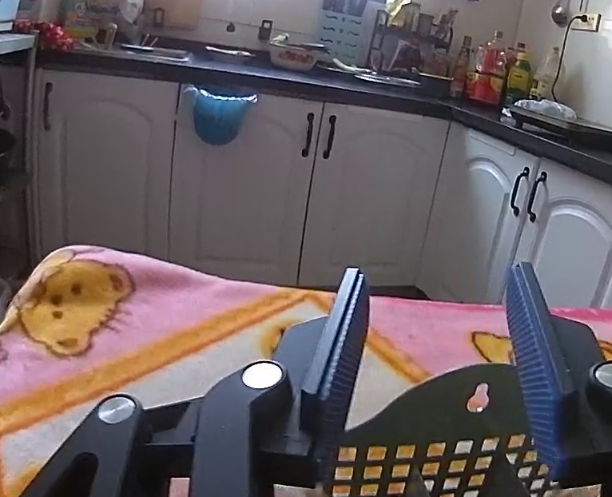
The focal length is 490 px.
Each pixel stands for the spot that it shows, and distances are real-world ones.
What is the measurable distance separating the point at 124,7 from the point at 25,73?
439 mm

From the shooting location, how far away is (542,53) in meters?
1.712

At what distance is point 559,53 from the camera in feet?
5.034

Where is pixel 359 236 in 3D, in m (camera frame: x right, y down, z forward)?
(0.169, -0.039, 1.545)

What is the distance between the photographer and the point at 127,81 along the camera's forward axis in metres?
1.202

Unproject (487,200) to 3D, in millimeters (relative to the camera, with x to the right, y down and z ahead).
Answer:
(493, -128, 1274)

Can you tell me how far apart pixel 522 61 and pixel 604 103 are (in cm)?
38.4

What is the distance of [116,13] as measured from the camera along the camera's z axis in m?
1.394

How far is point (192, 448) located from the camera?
74mm

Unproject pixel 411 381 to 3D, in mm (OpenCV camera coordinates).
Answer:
(95, 128, 450)

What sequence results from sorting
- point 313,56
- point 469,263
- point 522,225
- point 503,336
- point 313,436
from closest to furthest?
point 313,436 < point 503,336 < point 522,225 < point 469,263 < point 313,56

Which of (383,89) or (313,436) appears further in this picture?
(383,89)

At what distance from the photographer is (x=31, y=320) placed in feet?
1.432

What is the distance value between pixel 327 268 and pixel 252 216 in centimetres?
30.5

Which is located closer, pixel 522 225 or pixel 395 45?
pixel 522 225

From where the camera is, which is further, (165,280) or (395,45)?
(395,45)

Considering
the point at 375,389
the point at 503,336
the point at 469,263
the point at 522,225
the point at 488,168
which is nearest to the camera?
the point at 375,389

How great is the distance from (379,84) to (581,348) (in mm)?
1534

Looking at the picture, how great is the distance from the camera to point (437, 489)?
0.237 m

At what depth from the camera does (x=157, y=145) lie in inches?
50.82

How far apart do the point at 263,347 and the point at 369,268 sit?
3.809 ft

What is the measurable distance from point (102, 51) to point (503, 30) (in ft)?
5.371

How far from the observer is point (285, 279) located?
1563 millimetres
